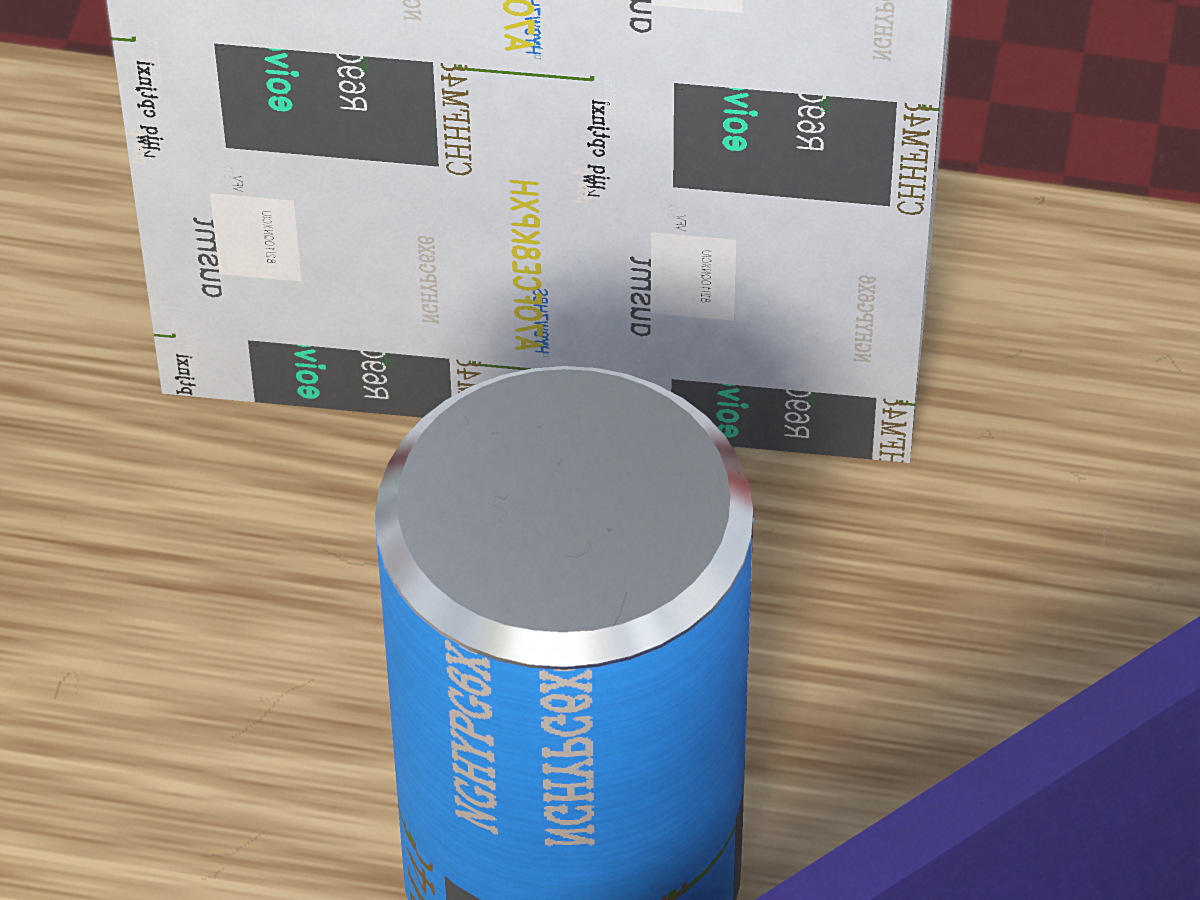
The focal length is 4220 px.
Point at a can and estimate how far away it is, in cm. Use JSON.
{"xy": [567, 642], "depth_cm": 71.6}
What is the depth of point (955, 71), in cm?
200.5
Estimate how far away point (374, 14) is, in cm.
80.7
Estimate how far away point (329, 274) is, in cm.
86.9
